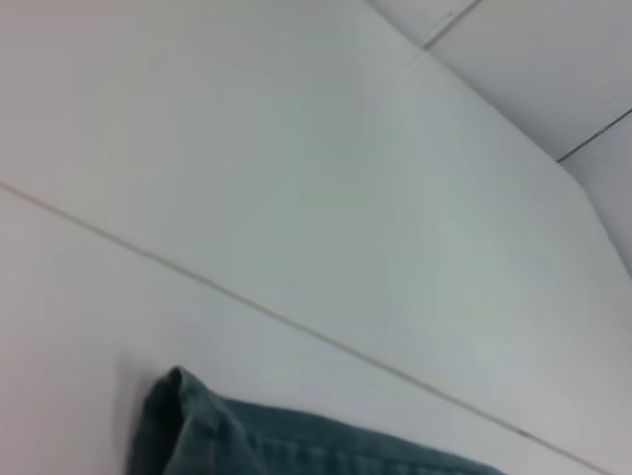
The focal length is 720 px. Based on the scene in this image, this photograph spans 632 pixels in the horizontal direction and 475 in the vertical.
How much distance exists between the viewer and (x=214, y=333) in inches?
13.85

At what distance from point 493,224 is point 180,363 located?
491 millimetres

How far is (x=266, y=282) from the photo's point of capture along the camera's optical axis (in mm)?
406

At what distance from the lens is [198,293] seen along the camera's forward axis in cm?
36.0

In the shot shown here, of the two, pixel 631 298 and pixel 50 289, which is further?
pixel 631 298

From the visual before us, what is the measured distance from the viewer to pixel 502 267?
0.69 meters

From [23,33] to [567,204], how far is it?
32.15 inches

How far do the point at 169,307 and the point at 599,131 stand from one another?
0.95m

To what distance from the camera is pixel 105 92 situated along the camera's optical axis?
0.40m

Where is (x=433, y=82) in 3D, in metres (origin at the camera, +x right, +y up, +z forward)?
(0.143, 0.188, 0.887)

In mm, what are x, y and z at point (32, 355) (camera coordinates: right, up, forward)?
(-107, -44, 272)

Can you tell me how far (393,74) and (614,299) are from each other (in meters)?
0.40

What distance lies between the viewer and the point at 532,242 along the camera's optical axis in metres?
0.80

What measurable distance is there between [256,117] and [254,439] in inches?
10.10

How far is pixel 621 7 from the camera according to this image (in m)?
0.95

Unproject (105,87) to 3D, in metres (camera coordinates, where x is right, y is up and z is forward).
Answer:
(-0.117, 0.084, 0.401)

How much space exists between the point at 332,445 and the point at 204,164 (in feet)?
0.58

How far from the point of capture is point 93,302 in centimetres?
30.8

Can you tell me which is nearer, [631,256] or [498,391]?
[498,391]

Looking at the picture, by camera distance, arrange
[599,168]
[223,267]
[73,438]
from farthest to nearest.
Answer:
1. [599,168]
2. [223,267]
3. [73,438]

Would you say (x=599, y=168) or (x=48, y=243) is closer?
(x=48, y=243)

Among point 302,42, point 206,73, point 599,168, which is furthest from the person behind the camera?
point 599,168

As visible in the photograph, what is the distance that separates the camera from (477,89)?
39.58 inches
